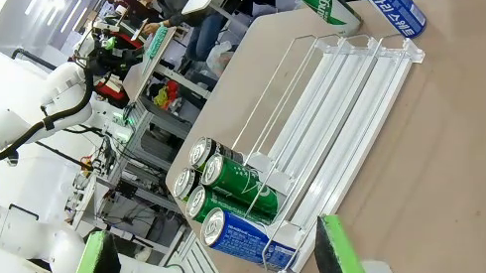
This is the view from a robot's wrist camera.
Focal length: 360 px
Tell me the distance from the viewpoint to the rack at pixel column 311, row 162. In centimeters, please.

I'd say 56 cm.

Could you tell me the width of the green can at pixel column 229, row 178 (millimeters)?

Maybe 46 mm.

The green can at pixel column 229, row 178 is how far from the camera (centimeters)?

Estimated at 51 cm.

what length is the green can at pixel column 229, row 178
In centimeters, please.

My estimate is 12 cm.

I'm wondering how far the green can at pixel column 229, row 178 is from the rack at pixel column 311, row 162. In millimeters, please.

Around 140 mm, point to point.

